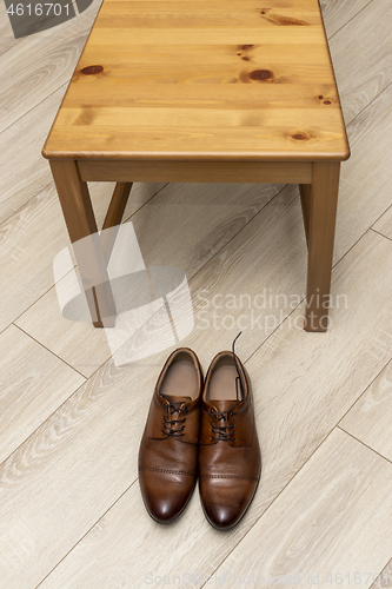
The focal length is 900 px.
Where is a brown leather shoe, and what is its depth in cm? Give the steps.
Pixel: (227, 444)
Edges: (225, 529), (227, 352)
Apparent size = sqrt((227 - 225)^2 + (529 - 352)^2) = 177 px
Physical size: about 28.5 cm
Depth = focal length * physical size / apparent size = 900 * 28.5 / 177 = 144.9 cm
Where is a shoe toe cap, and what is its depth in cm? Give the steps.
Pixel: (226, 501)
Edges: (207, 517), (256, 481)
Apparent size = sqrt((256 - 207)^2 + (517 - 481)^2) = 61 px
Physical size: about 9.5 cm
Depth = focal length * physical size / apparent size = 900 * 9.5 / 61 = 140.2 cm
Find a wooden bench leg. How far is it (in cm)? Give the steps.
Pixel: (88, 245)
Edges: (64, 159), (107, 326)
Apparent size = sqrt((107 - 64)^2 + (326 - 159)^2) = 172 px
Physical size: about 28.8 cm
Depth = focal length * physical size / apparent size = 900 * 28.8 / 172 = 150.7 cm
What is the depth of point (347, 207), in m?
1.796
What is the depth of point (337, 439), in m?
1.503
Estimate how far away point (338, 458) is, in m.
1.483
